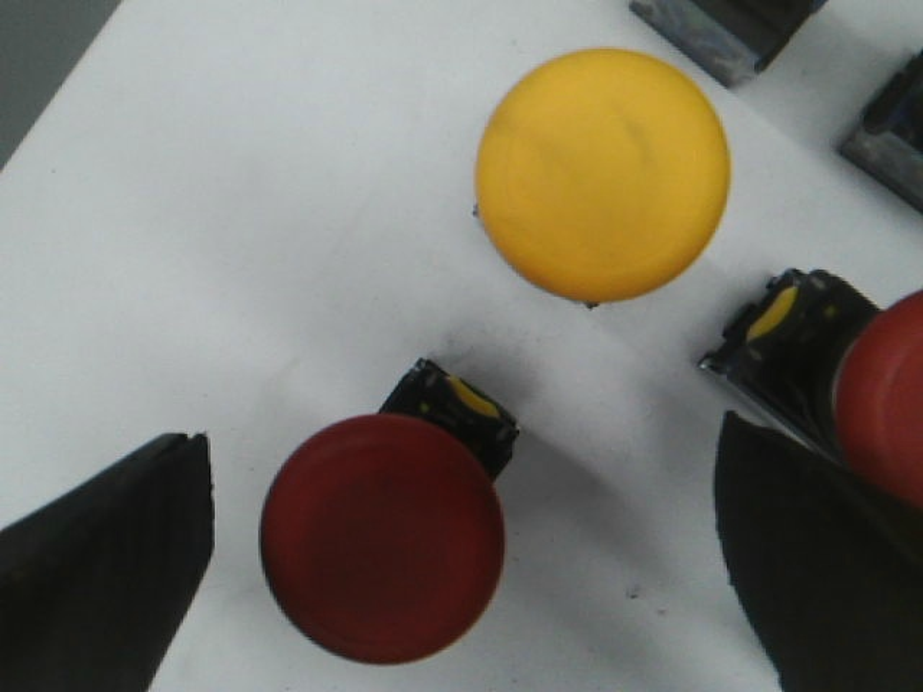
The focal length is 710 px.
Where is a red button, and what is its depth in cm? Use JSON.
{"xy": [382, 538], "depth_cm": 10.9}
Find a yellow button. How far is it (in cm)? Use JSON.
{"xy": [604, 173], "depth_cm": 10.5}
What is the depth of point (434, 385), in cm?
14.8
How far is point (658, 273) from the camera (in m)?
0.11
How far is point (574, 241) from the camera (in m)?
0.11
